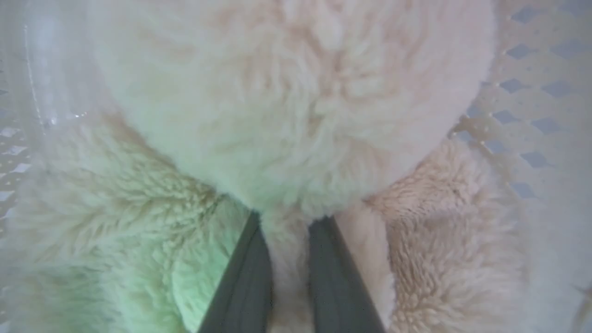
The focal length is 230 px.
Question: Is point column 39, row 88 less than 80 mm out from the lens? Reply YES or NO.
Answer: NO.

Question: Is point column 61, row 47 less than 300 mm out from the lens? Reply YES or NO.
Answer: YES.

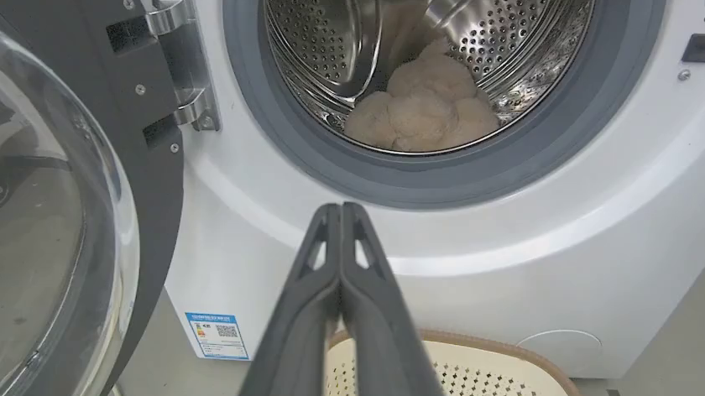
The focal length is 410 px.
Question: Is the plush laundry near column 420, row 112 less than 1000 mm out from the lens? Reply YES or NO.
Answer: YES.

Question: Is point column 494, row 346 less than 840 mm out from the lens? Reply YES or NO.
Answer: YES.

